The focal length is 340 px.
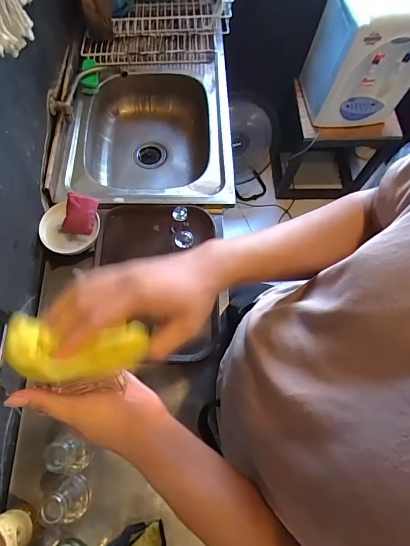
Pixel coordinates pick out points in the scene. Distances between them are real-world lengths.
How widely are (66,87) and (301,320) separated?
0.966m

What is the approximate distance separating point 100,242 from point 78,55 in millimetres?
624

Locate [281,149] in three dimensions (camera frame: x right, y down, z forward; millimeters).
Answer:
(367, -644, 1812)

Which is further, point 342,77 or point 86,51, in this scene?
point 342,77

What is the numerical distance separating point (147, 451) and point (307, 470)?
0.137 m

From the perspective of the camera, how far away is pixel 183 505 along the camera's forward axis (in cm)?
30.4

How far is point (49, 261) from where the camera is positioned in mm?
788

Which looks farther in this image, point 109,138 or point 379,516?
point 109,138

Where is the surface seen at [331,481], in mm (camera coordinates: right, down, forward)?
(79, 136, 239)

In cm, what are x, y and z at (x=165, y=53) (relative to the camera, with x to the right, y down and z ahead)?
(-13.6, -68.9, 103.4)

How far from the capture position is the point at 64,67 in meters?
0.919

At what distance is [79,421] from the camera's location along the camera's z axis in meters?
0.296

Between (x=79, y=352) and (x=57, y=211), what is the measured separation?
0.631m

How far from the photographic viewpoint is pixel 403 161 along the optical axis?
0.391 metres

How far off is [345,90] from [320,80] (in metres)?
0.107

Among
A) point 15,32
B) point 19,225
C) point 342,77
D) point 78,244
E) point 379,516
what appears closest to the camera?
point 379,516

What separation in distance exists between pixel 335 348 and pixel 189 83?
105.8cm

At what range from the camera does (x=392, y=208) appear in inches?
14.60

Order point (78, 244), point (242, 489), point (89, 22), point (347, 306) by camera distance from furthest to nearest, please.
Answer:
point (89, 22) → point (78, 244) → point (242, 489) → point (347, 306)

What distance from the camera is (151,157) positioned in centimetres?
108.0

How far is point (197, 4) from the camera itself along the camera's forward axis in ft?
3.850

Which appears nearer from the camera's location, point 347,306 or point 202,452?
point 347,306

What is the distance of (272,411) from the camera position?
12.66 inches
